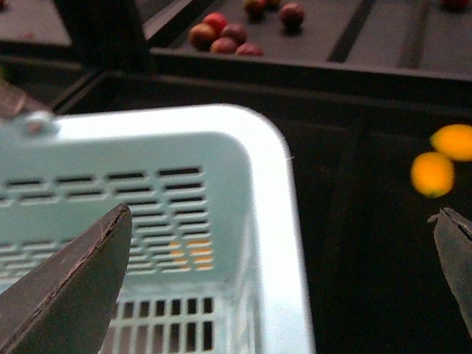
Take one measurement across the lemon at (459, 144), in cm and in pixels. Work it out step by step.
Physical span ≈ 6.9 cm
Edge pixels: (459, 124), (459, 160)
Apparent span = 160 - 124 = 36 px
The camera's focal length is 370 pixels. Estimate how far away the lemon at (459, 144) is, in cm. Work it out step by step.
Depth = focal length * physical span / apparent span = 370 * 6.9 / 36 = 70.9 cm
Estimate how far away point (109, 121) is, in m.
0.20
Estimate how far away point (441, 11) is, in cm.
112.7
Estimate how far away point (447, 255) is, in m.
0.10
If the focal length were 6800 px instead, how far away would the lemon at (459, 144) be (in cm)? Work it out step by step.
Depth = focal length * physical span / apparent span = 6800 * 6.9 / 36 = 1303.3 cm
